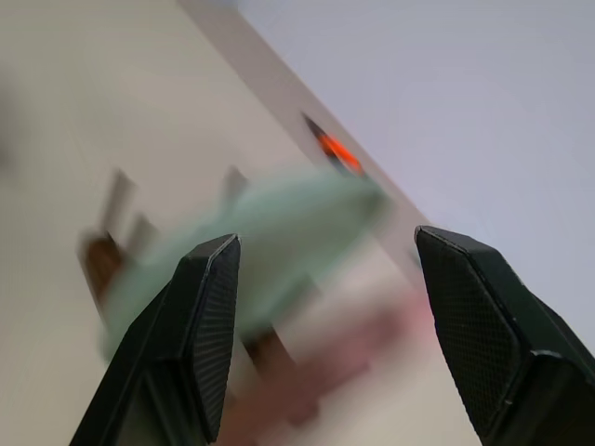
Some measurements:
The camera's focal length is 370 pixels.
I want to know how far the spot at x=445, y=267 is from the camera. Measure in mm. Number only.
84
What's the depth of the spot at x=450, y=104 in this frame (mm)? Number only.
605
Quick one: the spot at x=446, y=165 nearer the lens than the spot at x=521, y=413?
No.
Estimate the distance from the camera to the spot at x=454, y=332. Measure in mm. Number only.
80
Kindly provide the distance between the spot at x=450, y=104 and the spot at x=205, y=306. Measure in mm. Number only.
640
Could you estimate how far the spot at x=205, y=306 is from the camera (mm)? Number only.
69
